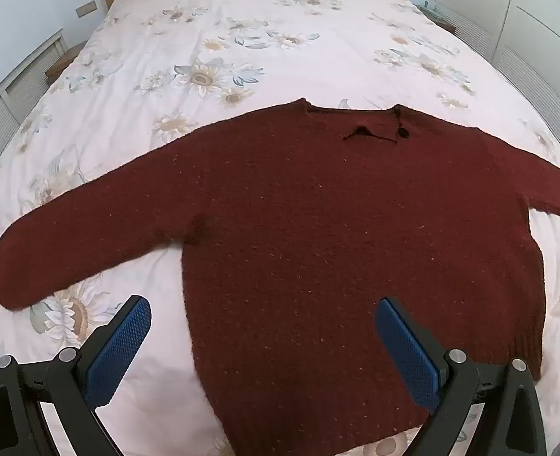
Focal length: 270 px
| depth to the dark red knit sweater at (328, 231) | 28.8 cm. |
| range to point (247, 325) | 23.8 cm. |
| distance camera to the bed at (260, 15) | 68.9 cm. |
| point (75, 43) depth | 112.7 cm. |
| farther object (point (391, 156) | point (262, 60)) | Point (262, 60). |
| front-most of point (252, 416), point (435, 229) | Point (252, 416). |
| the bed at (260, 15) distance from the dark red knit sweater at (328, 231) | 83.2 cm. |
